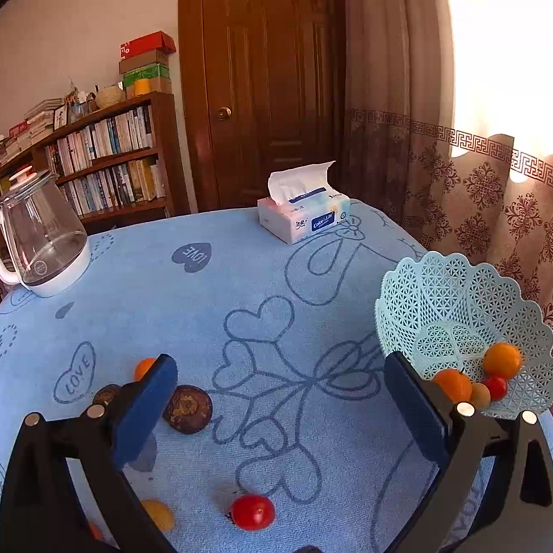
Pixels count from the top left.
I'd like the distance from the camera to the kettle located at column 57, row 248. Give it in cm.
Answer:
It's roughly 29.5cm from the lens.
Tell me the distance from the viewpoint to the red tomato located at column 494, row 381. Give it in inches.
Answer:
It's 6.4in away.
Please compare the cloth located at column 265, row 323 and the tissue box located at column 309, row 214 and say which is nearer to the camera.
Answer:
Closer: the cloth
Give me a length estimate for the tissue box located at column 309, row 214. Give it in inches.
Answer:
Roughly 5.9in at its longest.
